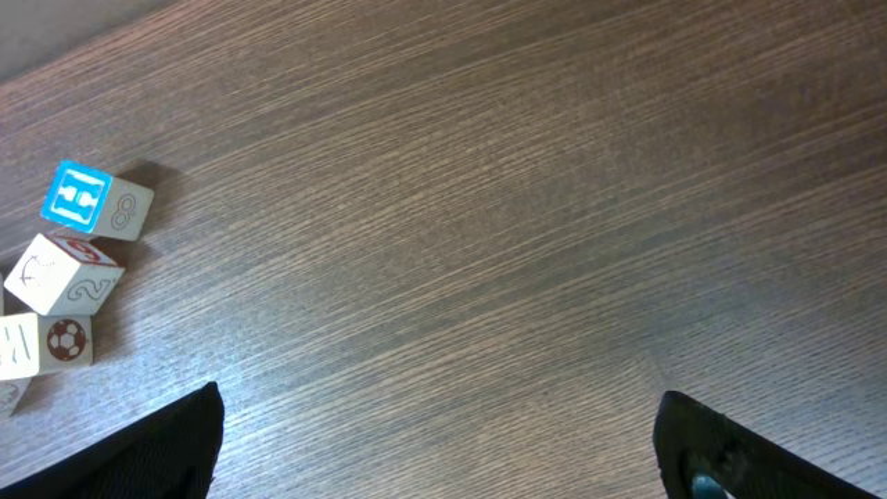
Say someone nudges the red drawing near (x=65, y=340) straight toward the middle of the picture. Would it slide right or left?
right
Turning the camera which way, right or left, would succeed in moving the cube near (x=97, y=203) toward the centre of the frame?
left
